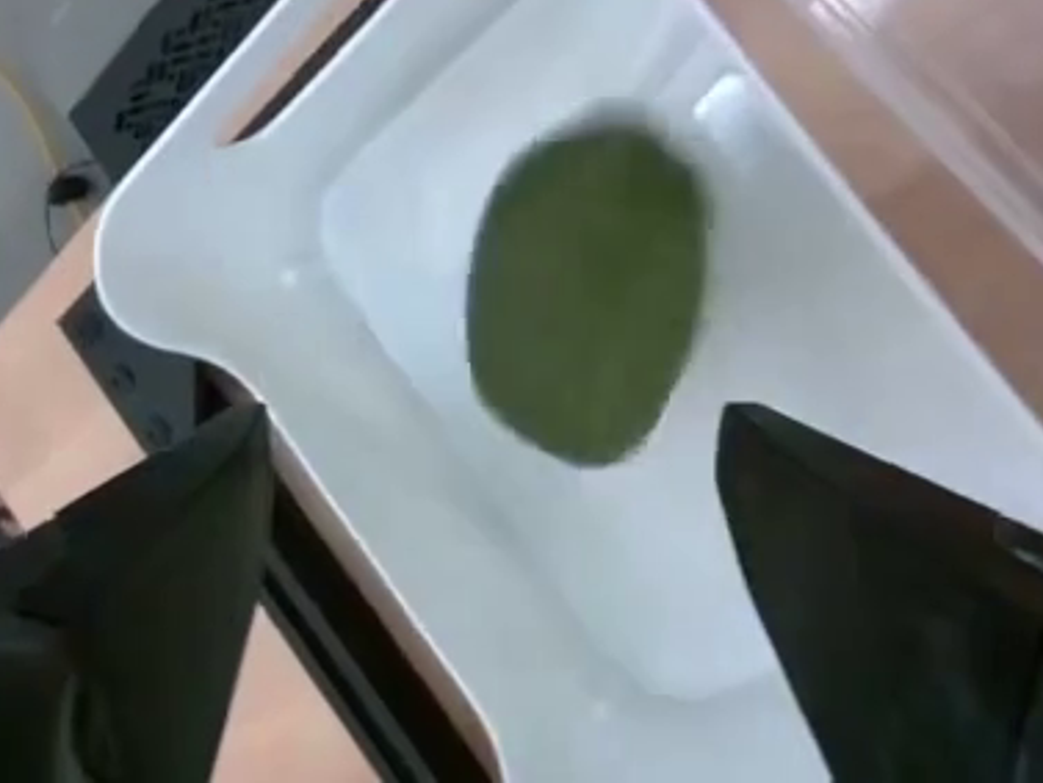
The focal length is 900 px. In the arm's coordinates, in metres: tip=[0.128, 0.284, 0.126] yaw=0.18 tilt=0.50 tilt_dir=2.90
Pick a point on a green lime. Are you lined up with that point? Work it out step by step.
Green lime: pixel (587, 297)
Spot straight below the gripper: (687, 299)
Gap right in the image ≈ -0.026 m
Gap up in the image ≈ -0.001 m
Image right, in the arm's axes = (cos(yaw), sin(yaw)) = (cos(0.18), sin(0.18)) = (0.984, 0.179)
Image up, in the arm's axes = (-sin(yaw), cos(yaw)) = (-0.179, 0.984)
Move = gap right × image right + gap up × image up = -0.026 × (0.984, 0.179) + (-0.001) × (-0.179, 0.984) = (-0.025, -0.006) m
New position = tip + move = (0.128, 0.284) + (-0.025, -0.006) = (0.103, 0.278) m
Distance to move = √((-0.025)² + (-0.006)²) = 0.026 m
Lined up (within 0.02 m)? 0.026 ≥ 0.02, so no
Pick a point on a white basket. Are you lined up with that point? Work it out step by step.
White basket: pixel (347, 203)
Spot straight below the gripper: (687, 299)
Gap right in the image ≈ -0.097 m
Gap up in the image ≈ 0.023 m
Image right, in the arm's axes = (cos(yaw), sin(yaw)) = (cos(0.18), sin(0.18)) = (0.984, 0.179)
Image up, in the arm's axes = (-sin(yaw), cos(yaw)) = (-0.179, 0.984)
Move = gap right × image right + gap up × image up = -0.097 × (0.984, 0.179) + 0.023 × (-0.179, 0.984) = (-0.100, 0.005) m
New position = tip + move = (0.128, 0.284) + (-0.100, 0.005) = (0.028, 0.289) m
Distance to move = √((-0.100)² + 0.005²) = 0.100 m
Lined up (within 0.02 m)? 0.100 ≥ 0.02, so no
